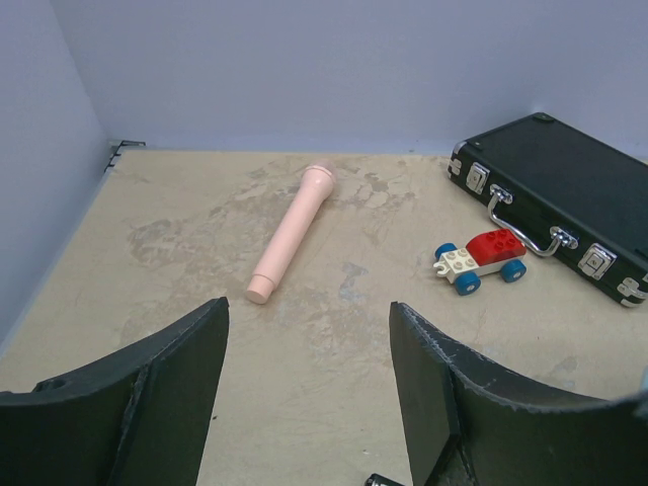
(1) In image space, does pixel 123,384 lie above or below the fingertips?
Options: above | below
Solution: below
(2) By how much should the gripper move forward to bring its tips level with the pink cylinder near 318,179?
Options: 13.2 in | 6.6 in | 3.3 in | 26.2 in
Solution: 13.2 in
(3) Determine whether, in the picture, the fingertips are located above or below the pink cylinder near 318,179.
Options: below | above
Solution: below
